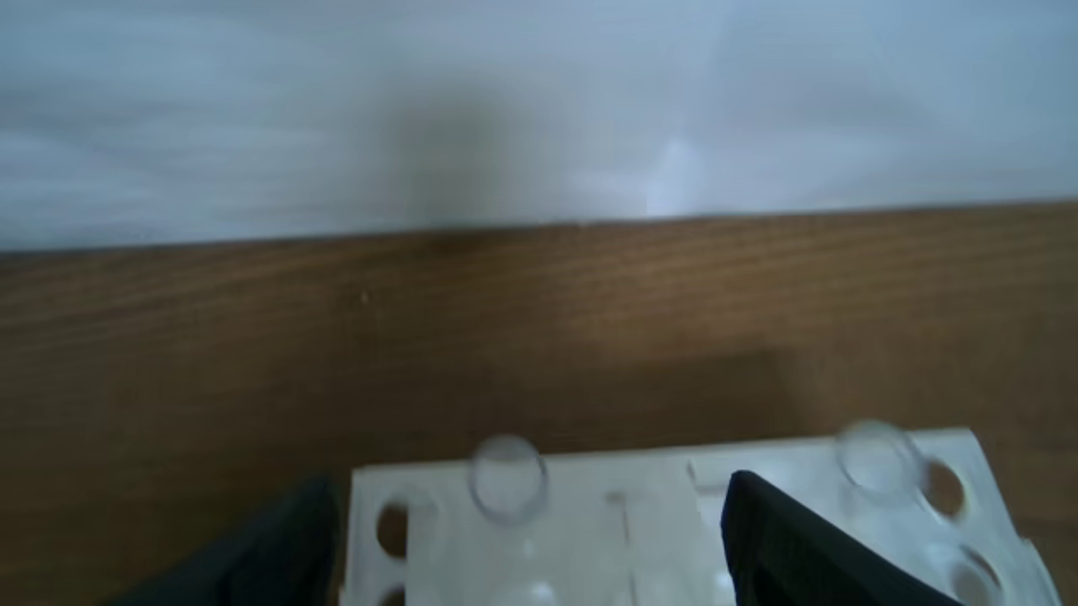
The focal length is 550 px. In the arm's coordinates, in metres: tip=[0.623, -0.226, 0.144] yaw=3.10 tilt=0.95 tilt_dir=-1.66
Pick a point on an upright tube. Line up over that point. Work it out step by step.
Upright tube: at (507, 477)
Spot straight below the gripper: (523, 533)
Gap right in the picture ≈ -0.005 m
Gap up in the picture ≈ 0.015 m
Picture right, in the arm's axes = (cos(yaw), sin(yaw)) = (cos(3.10), sin(3.10)) = (-0.999, 0.042)
Picture up, in the arm's axes = (-sin(yaw), cos(yaw)) = (-0.042, -0.999)
Move = gap right · picture right + gap up · picture up = -0.005 · (-0.999, 0.042) + 0.015 · (-0.042, -0.999) = (0.004, -0.015) m
New position = tip + move = (0.623, -0.226) + (0.004, -0.015) = (0.627, -0.241) m
Length of the move = √(0.004² + (-0.015)²) = 0.016 m
Already lined up (within 0.02 m)? 0.016 < 0.02, so yes
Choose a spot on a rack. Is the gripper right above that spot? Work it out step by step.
Rack: at (674, 531)
Spot straight below the gripper: (523, 533)
Gap right in the picture ≈ 0.041 m
Gap up in the picture ≈ 0.003 m
Picture right, in the arm's axes = (cos(yaw), sin(yaw)) = (cos(3.10), sin(3.10)) = (-0.999, 0.042)
Picture up, in the arm's axes = (-sin(yaw), cos(yaw)) = (-0.042, -0.999)
Move = gap right · picture right + gap up · picture up = 0.041 · (-0.999, 0.042) + 0.003 · (-0.042, -0.999) = (-0.041, -0.001) m
New position = tip + move = (0.623, -0.226) + (-0.041, -0.001) = (0.582, -0.227) m
Length of the move = √((-0.041)² + (-0.001)²) = 0.041 m
Lined up (within 0.02 m)? 0.041 ≥ 0.02, so no
